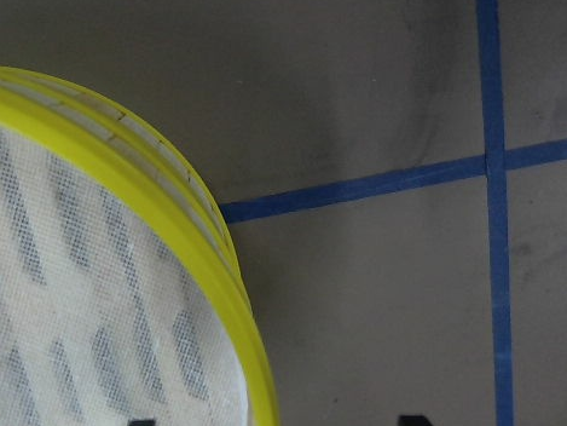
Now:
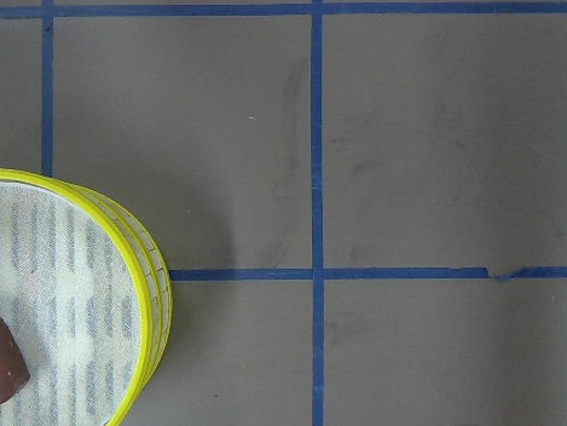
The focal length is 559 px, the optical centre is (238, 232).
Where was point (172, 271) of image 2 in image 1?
[226, 207]
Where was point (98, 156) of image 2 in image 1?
out of view
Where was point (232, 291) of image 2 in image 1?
[342, 223]
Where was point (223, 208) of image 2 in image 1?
[306, 66]
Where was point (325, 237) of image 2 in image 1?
[506, 91]
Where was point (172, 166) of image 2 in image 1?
out of view
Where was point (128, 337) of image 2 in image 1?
[202, 395]
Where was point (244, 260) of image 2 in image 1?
[359, 162]
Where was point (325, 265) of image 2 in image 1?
[508, 144]
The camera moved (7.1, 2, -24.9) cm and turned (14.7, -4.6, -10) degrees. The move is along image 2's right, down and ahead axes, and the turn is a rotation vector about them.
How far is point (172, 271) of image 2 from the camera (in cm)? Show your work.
Same point in image 1: (226, 207)
Lens distortion: small
Without the rotation = (226, 207) rotated by (-14.7, 4.6, 10) degrees = (263, 354)
Disparity in x = 263 - 172 = 91 px
Pixels from centre = 263 - 238 = 25 px
Depth = (focal length * move right - pixels from centre * move ahead) / disparity = (559 * 7.1 - 25 * (-24.9)) / 91 = (3968.9 - (-622.5)) / 91 = 4591.4 / 91 = 50.5 cm
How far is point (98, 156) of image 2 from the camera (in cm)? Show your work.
Same point in image 1: out of view, so can't triangulate
Depth by eye ~ 50.2 cm
